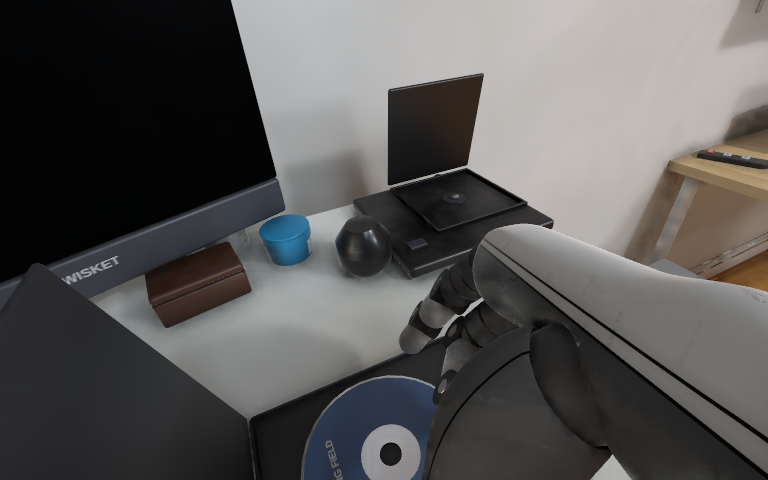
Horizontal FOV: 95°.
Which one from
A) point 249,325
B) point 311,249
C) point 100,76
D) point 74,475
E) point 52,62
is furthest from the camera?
point 311,249

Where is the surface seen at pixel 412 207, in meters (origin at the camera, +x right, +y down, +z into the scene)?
(0.038, -0.043, 0.470)

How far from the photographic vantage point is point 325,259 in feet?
1.42

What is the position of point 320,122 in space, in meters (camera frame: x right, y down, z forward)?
(-0.107, -0.198, 0.597)

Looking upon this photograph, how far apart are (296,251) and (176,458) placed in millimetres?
264

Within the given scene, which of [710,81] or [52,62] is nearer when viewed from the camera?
[52,62]

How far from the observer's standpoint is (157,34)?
0.30 meters

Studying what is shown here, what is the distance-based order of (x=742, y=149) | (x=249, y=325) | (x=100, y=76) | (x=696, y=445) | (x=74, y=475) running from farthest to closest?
(x=742, y=149) → (x=249, y=325) → (x=100, y=76) → (x=74, y=475) → (x=696, y=445)

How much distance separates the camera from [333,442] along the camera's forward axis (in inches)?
9.69

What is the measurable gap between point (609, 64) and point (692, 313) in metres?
0.94

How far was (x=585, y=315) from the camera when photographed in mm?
90

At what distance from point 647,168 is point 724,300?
124.2 centimetres

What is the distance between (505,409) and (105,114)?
363 mm

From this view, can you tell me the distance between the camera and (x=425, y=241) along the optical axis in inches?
16.00

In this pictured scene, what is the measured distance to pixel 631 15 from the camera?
753mm

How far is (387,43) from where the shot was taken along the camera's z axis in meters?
0.58

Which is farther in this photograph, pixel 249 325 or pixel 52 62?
pixel 249 325

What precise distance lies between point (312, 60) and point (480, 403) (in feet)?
1.87

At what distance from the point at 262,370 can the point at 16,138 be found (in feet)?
0.84

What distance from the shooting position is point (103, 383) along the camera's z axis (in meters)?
0.15

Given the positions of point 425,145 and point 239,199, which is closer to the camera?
point 239,199

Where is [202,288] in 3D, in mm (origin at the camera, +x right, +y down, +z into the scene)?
(-184, 49, 359)

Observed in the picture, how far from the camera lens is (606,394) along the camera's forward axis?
76 mm
